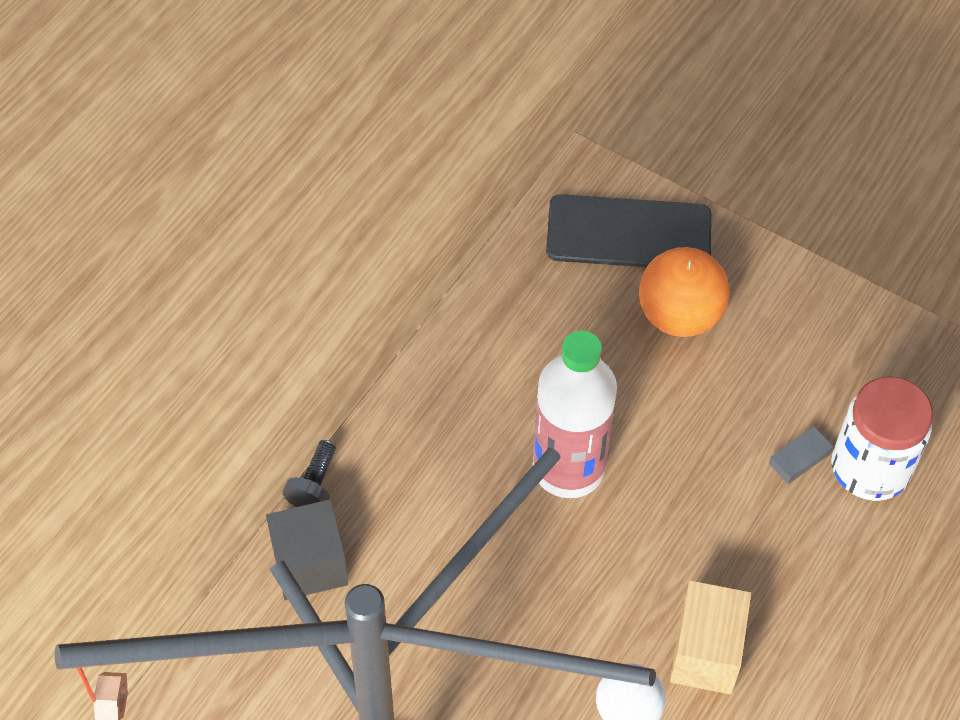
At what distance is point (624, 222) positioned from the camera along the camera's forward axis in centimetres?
168.3

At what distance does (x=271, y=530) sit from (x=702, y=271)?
435 mm

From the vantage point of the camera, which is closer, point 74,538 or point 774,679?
point 774,679

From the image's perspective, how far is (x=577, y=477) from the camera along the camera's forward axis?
1510mm

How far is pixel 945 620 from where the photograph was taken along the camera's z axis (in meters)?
1.49

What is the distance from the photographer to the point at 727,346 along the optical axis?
5.323 feet

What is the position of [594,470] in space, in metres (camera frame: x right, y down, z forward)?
(0.095, 0.092, 1.511)

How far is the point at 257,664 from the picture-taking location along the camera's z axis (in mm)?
1459

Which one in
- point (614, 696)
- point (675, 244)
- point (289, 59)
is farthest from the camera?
point (289, 59)

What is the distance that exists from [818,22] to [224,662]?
5.145 feet

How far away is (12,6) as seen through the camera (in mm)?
2655

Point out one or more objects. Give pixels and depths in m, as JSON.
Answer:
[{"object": "phone", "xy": [623, 229], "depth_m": 1.679}, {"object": "bolt", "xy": [312, 478], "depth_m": 1.519}]

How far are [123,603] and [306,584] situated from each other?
2.458 feet

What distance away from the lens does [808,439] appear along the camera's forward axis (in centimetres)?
155.8

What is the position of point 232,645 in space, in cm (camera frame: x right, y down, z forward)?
(-13.9, 16.0, 102.0)

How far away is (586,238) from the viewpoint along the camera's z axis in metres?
1.67

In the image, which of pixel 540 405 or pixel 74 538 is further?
pixel 74 538

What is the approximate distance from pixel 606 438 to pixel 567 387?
87 millimetres
